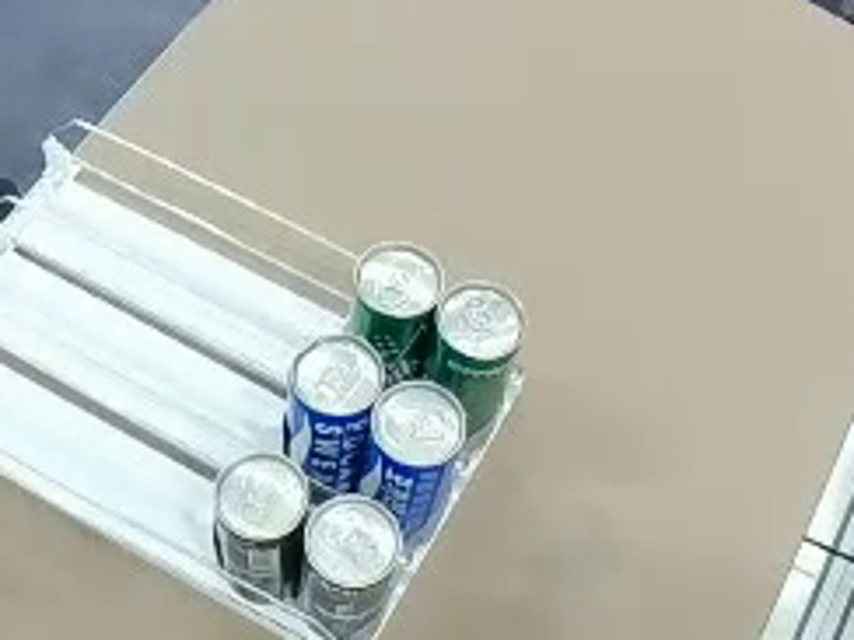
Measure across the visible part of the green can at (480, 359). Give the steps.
Actual span ≈ 4.9 cm
Endpoints: (430, 353), (517, 364)
Span in pixels = √((517 - 430)² + (364 - 353)²) = 88 px
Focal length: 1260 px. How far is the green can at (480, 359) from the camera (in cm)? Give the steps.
Distance from the camera = focal length · actual span / span in pixels = 1260 · 4.9 / 88 = 70.2 cm
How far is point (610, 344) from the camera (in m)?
0.868
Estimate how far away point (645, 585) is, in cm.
80.1
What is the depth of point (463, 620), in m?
0.784
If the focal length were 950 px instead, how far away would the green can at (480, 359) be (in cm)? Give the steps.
Distance from the camera = focal length · actual span / span in pixels = 950 · 4.9 / 88 = 52.9 cm
